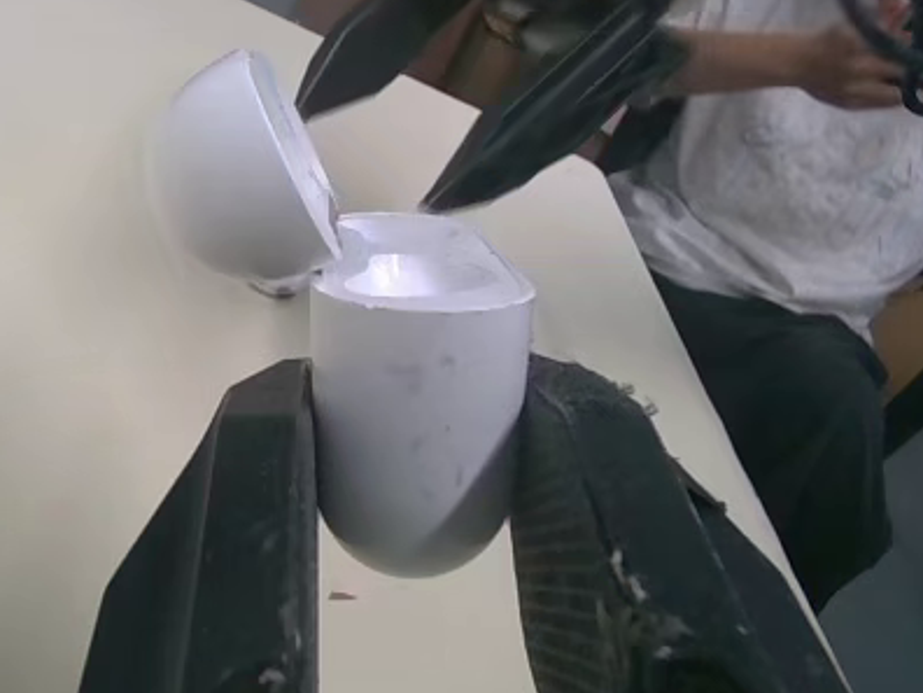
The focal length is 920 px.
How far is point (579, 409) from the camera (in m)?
0.08
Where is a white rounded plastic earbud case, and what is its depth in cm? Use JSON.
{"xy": [418, 304], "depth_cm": 8.0}
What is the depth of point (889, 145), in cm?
95.6
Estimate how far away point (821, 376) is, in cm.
94.2
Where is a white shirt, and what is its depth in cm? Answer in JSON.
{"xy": [786, 199], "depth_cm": 100.0}
